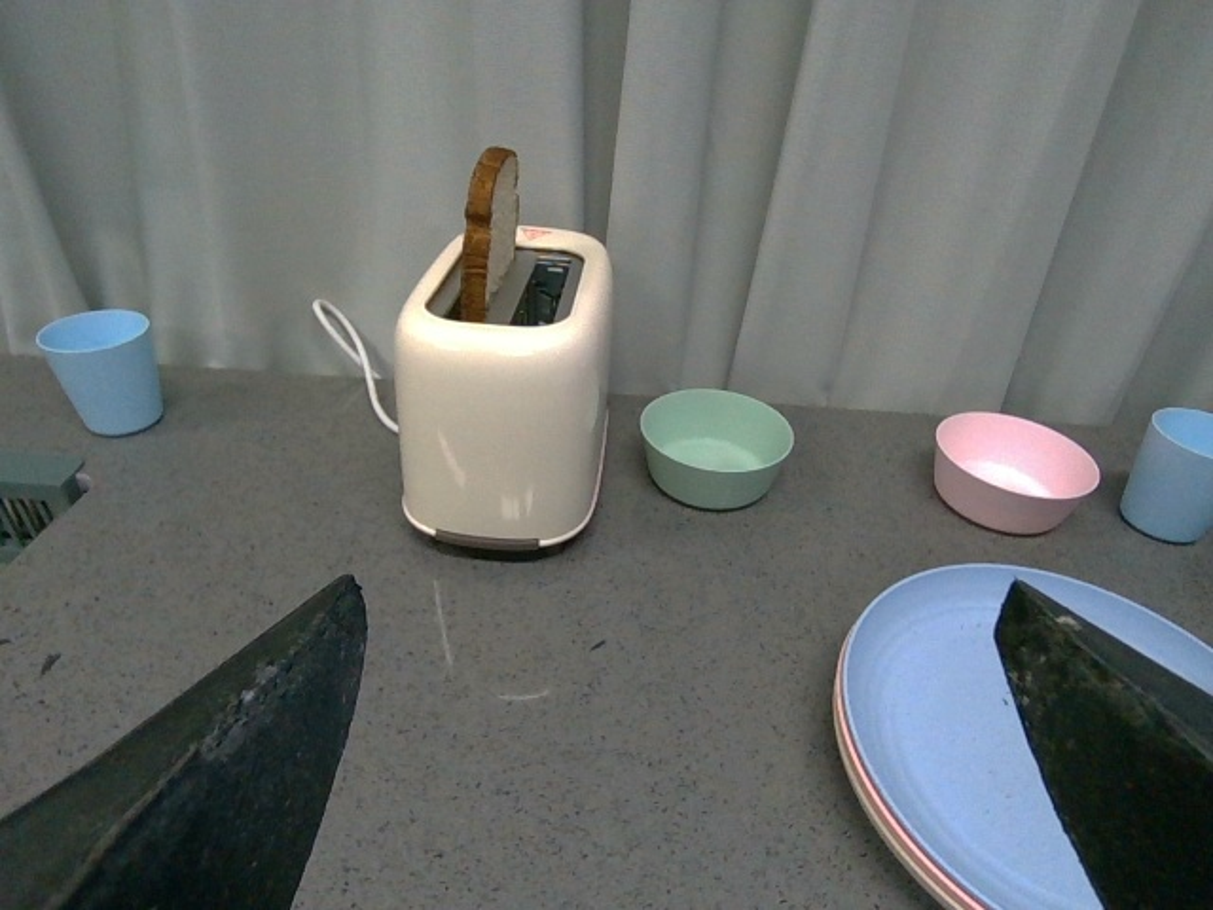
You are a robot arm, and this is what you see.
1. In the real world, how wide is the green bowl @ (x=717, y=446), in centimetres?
I'd put it at 11.3 centimetres.
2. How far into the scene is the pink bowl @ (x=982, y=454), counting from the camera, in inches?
Close to 25.1 inches.
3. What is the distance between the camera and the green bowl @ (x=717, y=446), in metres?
The depth is 0.641 metres.
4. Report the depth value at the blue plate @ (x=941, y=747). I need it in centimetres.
Approximately 39.8 centimetres.
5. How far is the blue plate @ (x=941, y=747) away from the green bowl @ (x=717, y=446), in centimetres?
Best guess: 30.6 centimetres.
